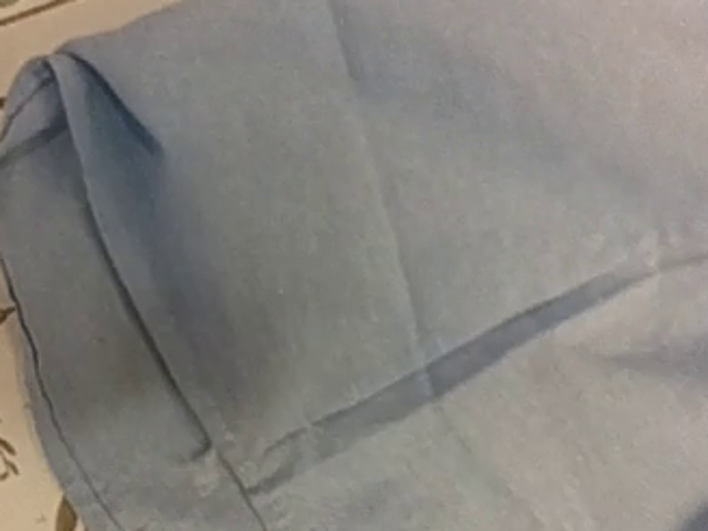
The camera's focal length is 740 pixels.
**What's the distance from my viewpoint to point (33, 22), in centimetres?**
15.4 cm

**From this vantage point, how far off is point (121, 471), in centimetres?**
15.3 cm

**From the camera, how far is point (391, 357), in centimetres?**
16.7 cm

